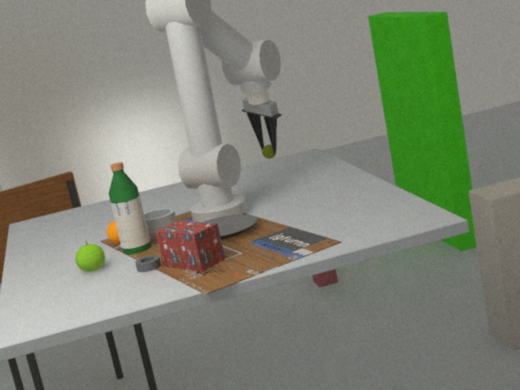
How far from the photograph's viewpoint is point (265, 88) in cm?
235.1

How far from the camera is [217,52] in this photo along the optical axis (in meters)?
2.244

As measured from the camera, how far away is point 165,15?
211.5cm

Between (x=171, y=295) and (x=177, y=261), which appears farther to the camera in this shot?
(x=177, y=261)

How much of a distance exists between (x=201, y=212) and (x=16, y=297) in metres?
0.501

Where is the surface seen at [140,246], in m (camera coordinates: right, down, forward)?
(-0.282, 0.121, 2.082)

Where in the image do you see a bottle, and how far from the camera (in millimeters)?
(127, 212), 2059 millimeters

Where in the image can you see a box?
[190,245]

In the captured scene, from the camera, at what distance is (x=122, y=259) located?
206.7cm

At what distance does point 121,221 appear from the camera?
206.7cm

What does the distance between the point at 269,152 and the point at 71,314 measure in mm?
875

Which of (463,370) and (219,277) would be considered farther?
(463,370)

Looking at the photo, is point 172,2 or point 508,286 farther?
point 508,286

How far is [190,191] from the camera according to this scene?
8.548 feet

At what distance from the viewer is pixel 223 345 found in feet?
11.858

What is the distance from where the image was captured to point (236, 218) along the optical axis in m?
2.158

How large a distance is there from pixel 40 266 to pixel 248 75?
28.21 inches

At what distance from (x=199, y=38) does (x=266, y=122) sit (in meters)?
0.362

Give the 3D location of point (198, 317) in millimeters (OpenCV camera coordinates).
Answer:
(-276, 549, 3975)
